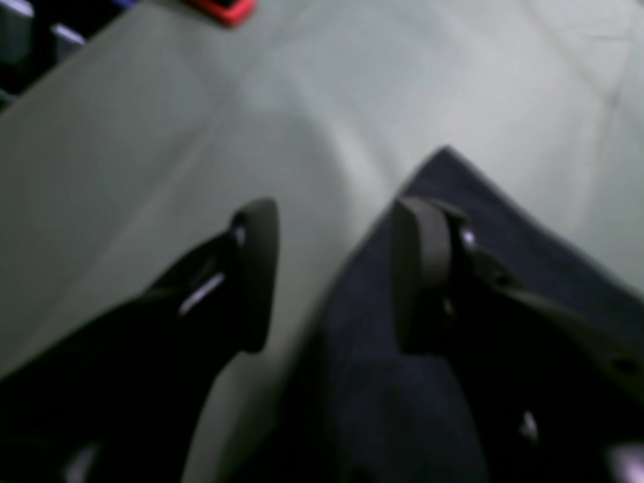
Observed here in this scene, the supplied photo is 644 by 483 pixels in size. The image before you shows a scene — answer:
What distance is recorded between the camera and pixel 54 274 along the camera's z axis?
191 mm

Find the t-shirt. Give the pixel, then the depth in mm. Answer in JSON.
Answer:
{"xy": [494, 221], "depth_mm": 229}

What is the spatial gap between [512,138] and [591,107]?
0.09 meters

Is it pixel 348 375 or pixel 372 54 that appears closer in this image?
pixel 348 375

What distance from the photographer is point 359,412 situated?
0.17 m

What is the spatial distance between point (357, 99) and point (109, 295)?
0.639 feet

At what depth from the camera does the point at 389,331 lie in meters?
0.19

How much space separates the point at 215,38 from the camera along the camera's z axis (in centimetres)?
26.2

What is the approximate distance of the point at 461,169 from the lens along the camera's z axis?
0.795ft

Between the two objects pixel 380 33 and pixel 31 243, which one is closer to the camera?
pixel 31 243

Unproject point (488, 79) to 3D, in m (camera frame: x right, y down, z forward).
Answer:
(0.129, -0.126, 0.277)

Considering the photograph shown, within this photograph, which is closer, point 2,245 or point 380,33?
point 2,245

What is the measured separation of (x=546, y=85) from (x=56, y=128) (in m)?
0.35

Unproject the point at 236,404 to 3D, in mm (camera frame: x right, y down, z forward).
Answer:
(-41, 78, 175)

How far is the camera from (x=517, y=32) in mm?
301

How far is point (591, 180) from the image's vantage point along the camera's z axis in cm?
25.3

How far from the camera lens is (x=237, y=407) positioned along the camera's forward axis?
0.17m

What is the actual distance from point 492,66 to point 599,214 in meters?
0.14
